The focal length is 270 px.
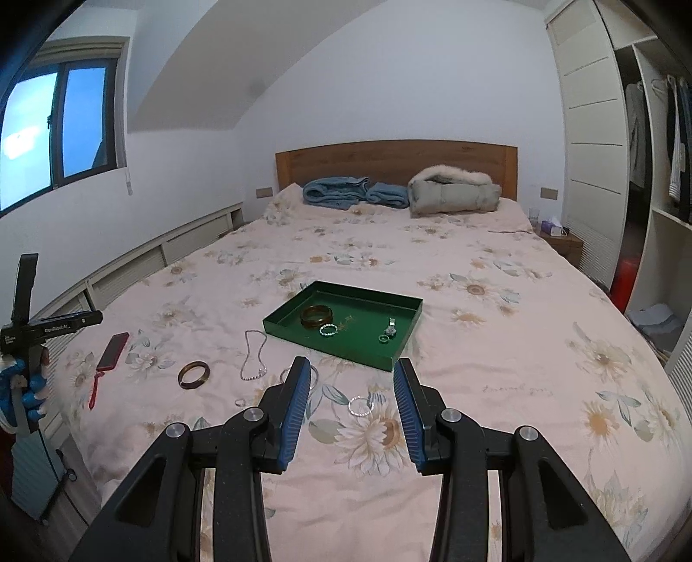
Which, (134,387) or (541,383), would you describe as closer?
(541,383)

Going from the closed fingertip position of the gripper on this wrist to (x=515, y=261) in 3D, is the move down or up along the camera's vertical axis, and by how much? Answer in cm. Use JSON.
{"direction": "up", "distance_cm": 15.7}

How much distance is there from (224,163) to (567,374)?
251.9 centimetres

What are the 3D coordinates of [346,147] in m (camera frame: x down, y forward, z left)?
(-1.097, 1.769, 0.045)

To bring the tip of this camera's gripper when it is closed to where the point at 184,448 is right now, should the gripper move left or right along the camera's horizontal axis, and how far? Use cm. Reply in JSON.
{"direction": "left", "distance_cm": 5.0}

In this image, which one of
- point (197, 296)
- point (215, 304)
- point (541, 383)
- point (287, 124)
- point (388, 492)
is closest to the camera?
point (388, 492)

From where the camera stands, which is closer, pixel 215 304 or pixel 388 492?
pixel 388 492

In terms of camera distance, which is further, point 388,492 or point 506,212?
point 506,212

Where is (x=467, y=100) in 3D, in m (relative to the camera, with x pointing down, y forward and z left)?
(-1.395, 1.405, -0.828)

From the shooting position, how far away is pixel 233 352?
52.5cm

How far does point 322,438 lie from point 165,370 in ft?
1.300

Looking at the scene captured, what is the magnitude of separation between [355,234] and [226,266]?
1.966 ft

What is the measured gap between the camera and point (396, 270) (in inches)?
32.50

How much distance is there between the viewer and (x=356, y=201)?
1.611 metres

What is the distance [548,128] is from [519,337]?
1.938 metres

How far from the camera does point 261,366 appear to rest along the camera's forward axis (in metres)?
0.481

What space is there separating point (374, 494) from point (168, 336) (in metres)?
0.628

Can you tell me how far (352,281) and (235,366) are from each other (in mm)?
420

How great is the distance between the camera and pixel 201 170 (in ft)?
5.528

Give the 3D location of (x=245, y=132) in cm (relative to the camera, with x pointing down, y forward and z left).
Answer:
(-143.1, 190.4, 94.7)

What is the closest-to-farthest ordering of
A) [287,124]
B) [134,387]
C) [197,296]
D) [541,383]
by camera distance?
[541,383]
[134,387]
[197,296]
[287,124]

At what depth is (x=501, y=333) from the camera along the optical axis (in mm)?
498

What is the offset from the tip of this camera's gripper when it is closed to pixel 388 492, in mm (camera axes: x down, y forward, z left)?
(206, 132, -43)

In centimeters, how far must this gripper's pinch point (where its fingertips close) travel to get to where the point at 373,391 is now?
31.1

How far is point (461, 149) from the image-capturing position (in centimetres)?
157.1

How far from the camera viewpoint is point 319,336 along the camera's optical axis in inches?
22.09

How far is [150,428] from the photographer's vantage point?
0.336 m
